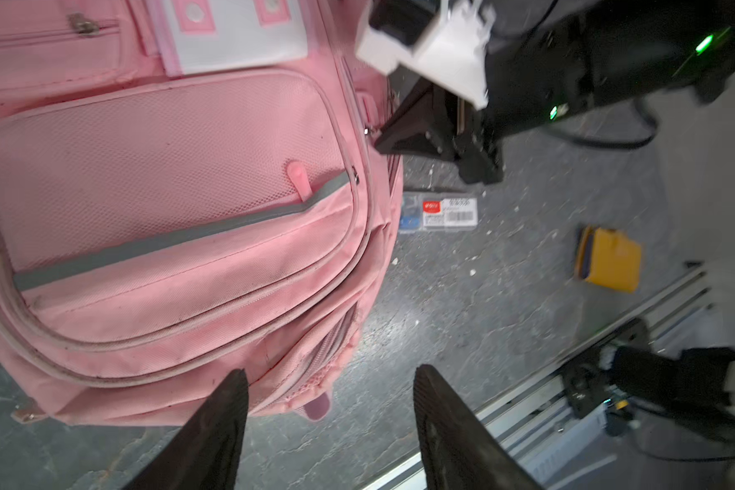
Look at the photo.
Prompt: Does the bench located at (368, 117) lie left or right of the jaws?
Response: not found

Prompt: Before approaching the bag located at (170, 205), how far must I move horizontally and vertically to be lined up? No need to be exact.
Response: 11 centimetres to the left, 2 centimetres up

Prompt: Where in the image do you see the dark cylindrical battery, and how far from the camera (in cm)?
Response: can't see any dark cylindrical battery

